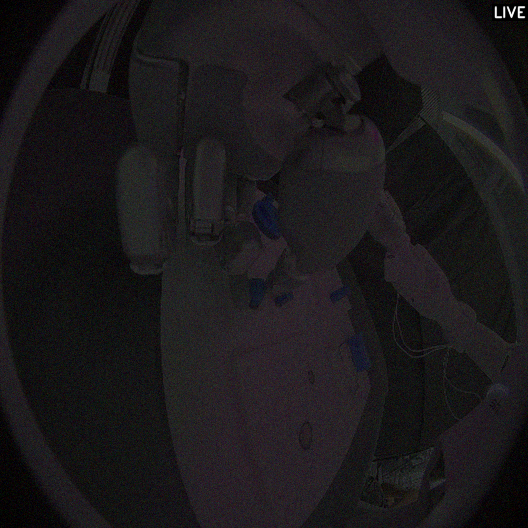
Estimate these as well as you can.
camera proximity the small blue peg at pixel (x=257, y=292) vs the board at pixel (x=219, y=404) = board
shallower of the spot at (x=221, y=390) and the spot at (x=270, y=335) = spot at (x=221, y=390)
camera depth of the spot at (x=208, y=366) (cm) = 9
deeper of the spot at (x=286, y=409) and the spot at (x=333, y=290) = spot at (x=333, y=290)
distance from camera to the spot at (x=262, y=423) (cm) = 9
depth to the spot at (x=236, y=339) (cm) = 11
